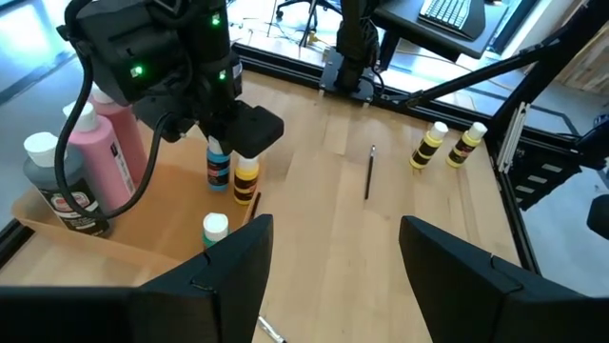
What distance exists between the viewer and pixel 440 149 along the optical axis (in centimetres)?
67.4

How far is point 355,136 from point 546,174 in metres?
0.52

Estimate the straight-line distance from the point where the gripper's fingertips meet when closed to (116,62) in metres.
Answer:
0.22

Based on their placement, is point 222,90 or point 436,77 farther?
point 436,77

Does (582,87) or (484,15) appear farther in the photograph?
(582,87)

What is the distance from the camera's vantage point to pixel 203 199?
1.556ft

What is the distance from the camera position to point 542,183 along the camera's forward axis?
0.78 meters

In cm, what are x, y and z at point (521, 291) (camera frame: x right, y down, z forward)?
(4.1, 2.2, 5.8)

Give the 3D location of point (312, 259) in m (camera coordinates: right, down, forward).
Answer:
(0.008, 0.123, 0.447)

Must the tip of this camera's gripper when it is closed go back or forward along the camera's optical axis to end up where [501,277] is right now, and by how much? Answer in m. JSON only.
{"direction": "back", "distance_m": 0.046}

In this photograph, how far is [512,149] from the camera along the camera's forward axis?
0.66 metres

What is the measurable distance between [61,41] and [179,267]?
2.60m

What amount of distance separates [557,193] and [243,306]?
2.54 m

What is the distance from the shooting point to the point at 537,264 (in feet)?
1.70

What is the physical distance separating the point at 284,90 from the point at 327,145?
0.18 metres

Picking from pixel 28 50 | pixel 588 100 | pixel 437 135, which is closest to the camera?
pixel 437 135

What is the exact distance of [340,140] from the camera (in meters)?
0.62

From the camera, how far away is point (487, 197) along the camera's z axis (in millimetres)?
606

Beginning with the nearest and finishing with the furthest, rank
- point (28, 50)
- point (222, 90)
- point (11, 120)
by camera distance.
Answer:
point (222, 90) < point (11, 120) < point (28, 50)

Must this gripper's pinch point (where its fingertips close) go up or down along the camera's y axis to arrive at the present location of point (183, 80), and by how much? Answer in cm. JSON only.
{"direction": "up", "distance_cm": 10.9}

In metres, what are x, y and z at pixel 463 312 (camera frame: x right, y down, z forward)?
(0.036, 0.031, 0.070)

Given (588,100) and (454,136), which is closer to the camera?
(454,136)

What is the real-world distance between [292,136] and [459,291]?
547 mm

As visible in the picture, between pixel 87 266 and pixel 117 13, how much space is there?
1.017ft

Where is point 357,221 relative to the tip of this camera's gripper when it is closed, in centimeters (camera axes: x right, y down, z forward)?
(7.2, 5.8, 39.6)

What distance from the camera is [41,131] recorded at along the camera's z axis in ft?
4.88

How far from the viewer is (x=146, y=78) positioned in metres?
0.25
